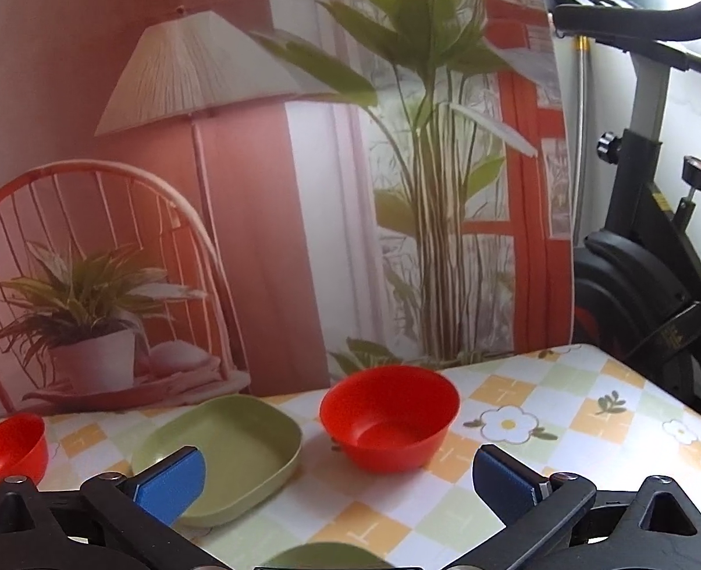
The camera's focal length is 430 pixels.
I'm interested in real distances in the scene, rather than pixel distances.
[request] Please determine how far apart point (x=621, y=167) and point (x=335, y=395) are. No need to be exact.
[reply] My estimate is 569 mm.
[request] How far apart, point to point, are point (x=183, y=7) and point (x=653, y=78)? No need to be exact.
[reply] roughly 623 mm
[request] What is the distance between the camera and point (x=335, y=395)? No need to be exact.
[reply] Somewhere near 377 mm.
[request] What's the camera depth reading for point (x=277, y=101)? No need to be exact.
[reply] 478 mm.
